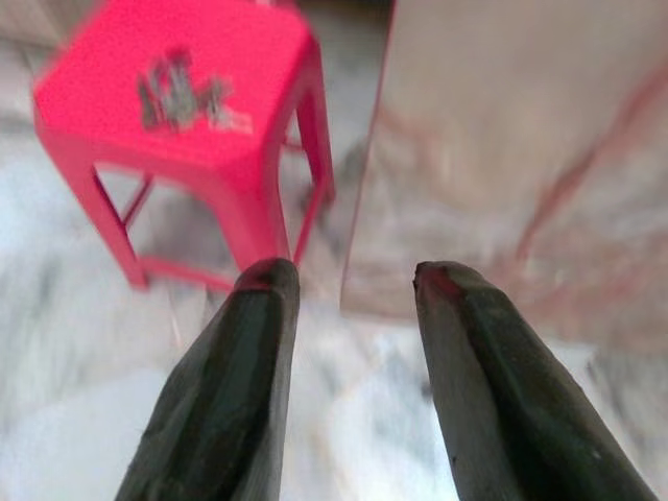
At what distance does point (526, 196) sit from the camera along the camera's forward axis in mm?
338

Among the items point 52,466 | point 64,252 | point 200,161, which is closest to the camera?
point 200,161

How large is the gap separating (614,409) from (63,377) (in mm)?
1020

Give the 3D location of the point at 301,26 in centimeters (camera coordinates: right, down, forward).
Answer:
(-3.8, -27.2, 51.2)

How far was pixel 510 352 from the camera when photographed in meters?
0.062

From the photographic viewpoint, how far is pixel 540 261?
1.415 feet

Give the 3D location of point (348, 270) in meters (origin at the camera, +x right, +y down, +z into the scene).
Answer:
(0.018, 0.025, 0.479)

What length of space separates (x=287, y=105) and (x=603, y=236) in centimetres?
36.0

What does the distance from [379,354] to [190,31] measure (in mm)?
605

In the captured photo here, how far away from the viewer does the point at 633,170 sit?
302mm

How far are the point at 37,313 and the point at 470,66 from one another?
861 millimetres

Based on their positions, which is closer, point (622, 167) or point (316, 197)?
point (622, 167)

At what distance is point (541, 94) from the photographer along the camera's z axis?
249mm

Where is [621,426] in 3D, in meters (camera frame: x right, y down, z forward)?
(0.547, 0.334, 0.792)

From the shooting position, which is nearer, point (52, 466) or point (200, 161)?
point (200, 161)

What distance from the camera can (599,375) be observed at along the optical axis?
0.827 m

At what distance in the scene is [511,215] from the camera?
1.189ft

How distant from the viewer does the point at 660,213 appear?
34.3 centimetres

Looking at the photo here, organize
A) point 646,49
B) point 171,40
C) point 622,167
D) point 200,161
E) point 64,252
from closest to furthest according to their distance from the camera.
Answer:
1. point 646,49
2. point 622,167
3. point 200,161
4. point 171,40
5. point 64,252

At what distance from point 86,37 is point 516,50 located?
0.477 meters

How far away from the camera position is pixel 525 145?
28.8 cm

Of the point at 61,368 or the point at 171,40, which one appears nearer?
the point at 171,40

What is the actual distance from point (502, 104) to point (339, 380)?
61.6cm
